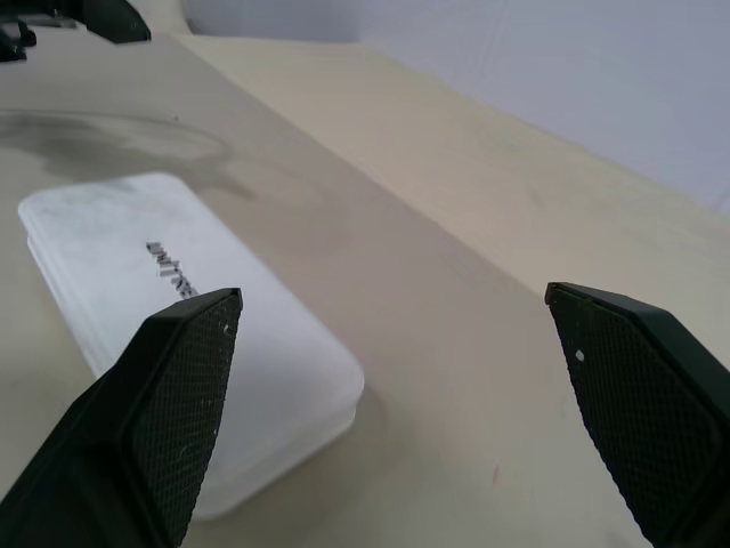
Prompt: In this image, which is closer: point [581, 215] or point [504, 55]? Tell me briefly.
Response: Point [581, 215], I think.

Prompt: What's the straight distance from point [581, 215] over to point [649, 206]? Tell me briefly.
Response: About 0.117m.

Prompt: Between point [649, 477] and point [649, 206], which is further from where the shot was taken? Tell me briefly.
Response: The farther one is point [649, 206].

